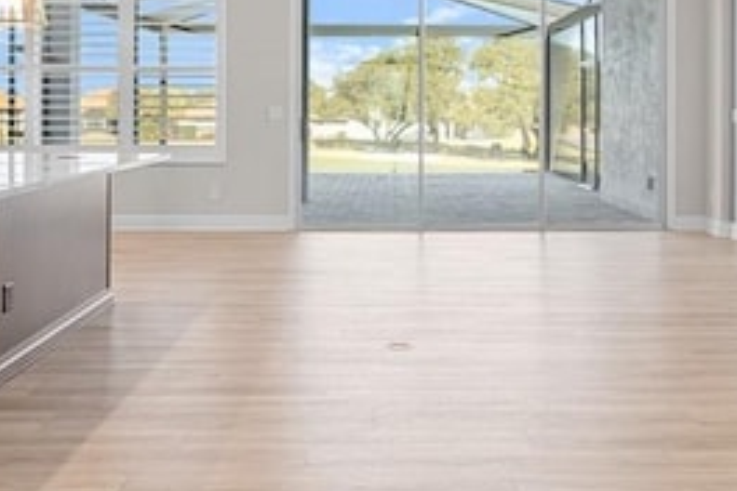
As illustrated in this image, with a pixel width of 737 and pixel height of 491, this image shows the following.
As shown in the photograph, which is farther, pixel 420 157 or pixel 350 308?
pixel 420 157

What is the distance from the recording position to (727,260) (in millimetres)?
6592

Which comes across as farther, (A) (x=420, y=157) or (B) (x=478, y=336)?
(A) (x=420, y=157)

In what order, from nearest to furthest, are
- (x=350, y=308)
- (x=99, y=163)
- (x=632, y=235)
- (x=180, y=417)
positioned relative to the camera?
(x=180, y=417), (x=99, y=163), (x=350, y=308), (x=632, y=235)

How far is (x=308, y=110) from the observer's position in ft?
27.0

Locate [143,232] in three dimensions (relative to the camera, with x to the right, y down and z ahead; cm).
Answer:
(-192, -13, 817)

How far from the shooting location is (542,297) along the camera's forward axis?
17.6 feet

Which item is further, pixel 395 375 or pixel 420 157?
pixel 420 157

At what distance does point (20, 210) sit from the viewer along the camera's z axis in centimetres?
389

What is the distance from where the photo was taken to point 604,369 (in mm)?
3875

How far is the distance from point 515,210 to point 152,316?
434 cm

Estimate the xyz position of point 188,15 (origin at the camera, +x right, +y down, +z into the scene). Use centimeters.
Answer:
(-157, -202, 807)

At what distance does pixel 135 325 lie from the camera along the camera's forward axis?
4722 mm

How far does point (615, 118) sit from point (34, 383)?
641cm

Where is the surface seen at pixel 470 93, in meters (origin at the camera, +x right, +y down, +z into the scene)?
(0.91, -1.36, 8.23)

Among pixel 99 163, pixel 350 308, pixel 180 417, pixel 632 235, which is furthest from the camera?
pixel 632 235

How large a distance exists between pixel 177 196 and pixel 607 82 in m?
4.07

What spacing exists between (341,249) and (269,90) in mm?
1766

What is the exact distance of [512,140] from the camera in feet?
27.3

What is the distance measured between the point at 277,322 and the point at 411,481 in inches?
82.5

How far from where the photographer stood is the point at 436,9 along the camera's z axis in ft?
26.4

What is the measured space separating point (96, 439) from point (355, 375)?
42.3 inches

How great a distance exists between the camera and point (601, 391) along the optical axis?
358 cm
